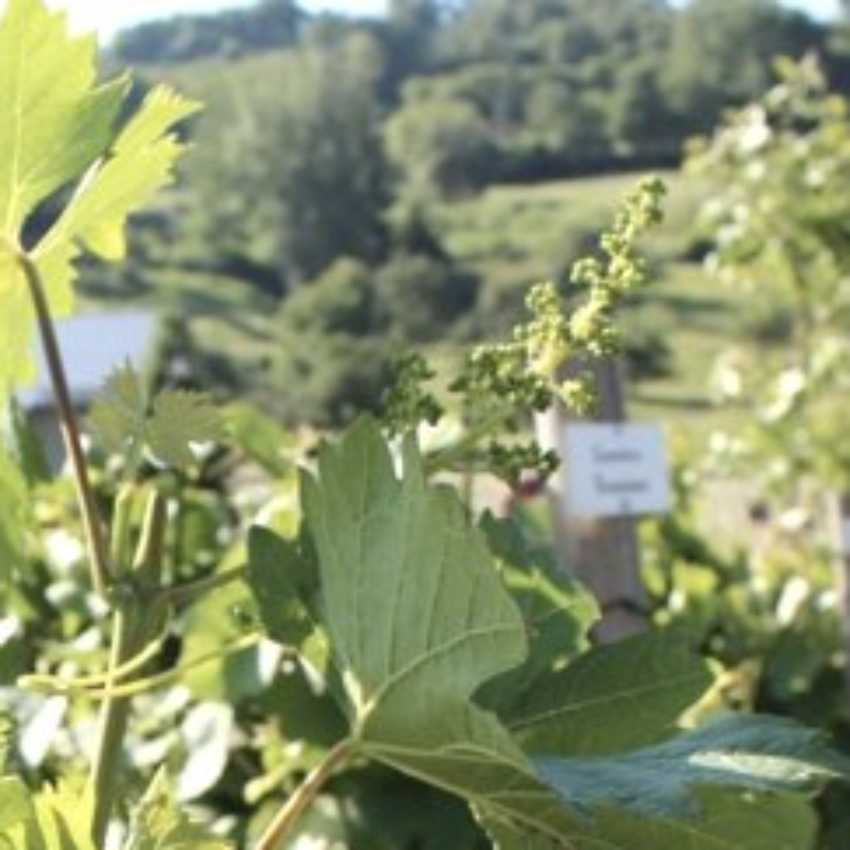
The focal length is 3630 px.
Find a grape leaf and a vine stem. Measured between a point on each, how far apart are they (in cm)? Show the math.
Grape leaf: at (561, 806), depth ≈ 93.1 cm
Vine stem: at (120, 697), depth ≈ 97.4 cm
Difference across the image ≈ 11.6 cm
Depth difference = 97.4 - 93.1 = 4.3 cm
Total distance = √(difference across the image² + depth difference²) = √(11.6² + 4.3²) = 12.4 cm
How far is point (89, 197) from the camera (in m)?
0.978
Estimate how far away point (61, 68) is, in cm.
95.9
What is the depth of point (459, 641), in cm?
92.1
